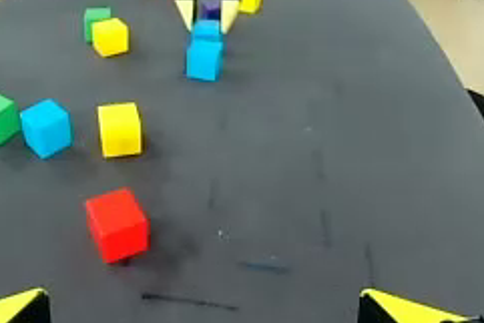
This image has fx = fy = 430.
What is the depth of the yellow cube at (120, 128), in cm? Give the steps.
Real size: about 3.9 cm
Edges: (118, 105), (123, 155)
Apparent size = sqrt((123 - 118)^2 + (155 - 105)^2) = 50 px
Depth = focal length * real size / apparent size = 430 * 3.9 / 50 = 33.5 cm
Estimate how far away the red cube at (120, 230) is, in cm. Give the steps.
Real size: about 4.1 cm
Edges: (108, 193), (129, 256)
Apparent size = sqrt((129 - 108)^2 + (256 - 193)^2) = 66 px
Depth = focal length * real size / apparent size = 430 * 4.1 / 66 = 26.7 cm
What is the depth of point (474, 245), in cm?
29.0
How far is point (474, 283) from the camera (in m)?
0.26
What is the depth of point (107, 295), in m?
0.24
